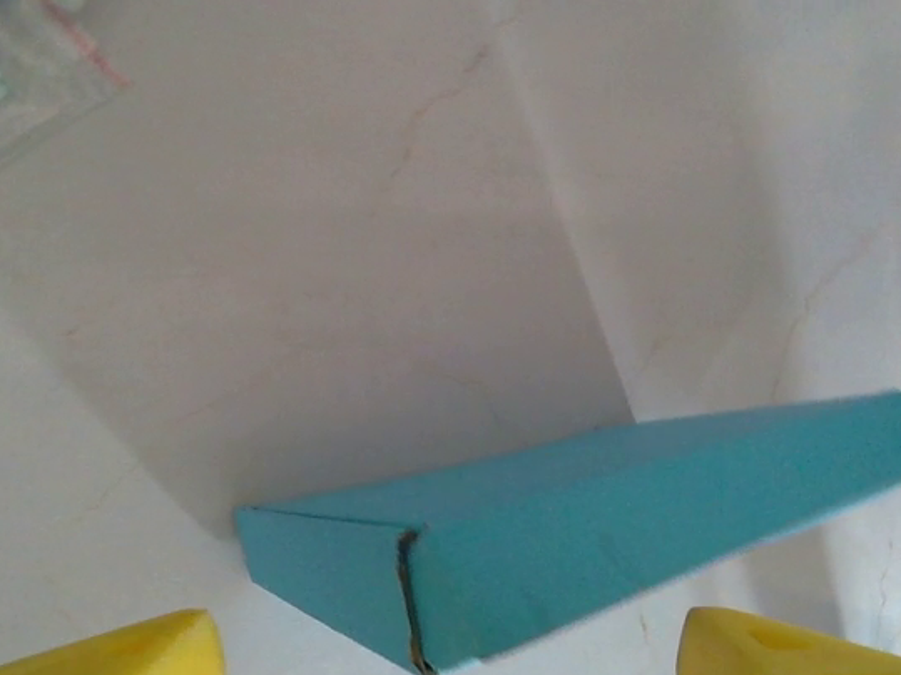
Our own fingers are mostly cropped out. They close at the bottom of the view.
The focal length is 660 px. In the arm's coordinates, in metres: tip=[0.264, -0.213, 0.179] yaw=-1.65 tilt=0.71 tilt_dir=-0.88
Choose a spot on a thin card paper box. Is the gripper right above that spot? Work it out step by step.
Thin card paper box: pixel (443, 567)
Going straight down, the gripper lands at: (209, 511)
Gap right in the picture ≈ 0.013 m
Gap up in the picture ≈ 0.004 m
Picture right, in the arm's axes = (cos(yaw), sin(yaw)) = (cos(-1.65), sin(-1.65)) = (-0.079, -0.997)
Picture up, in the arm's axes = (-sin(yaw), cos(yaw)) = (0.997, -0.079)
Move = gap right × picture right + gap up × picture up = 0.013 × (-0.079, -0.997) + 0.004 × (0.997, -0.079) = (0.003, -0.013) m
Goal = tip + move = (0.264, -0.213) + (0.003, -0.013) = (0.267, -0.226) m
Distance to move = √(0.003² + (-0.013)²) = 0.013 m
Lined up (within 0.02 m)? 0.013 < 0.02, so yes
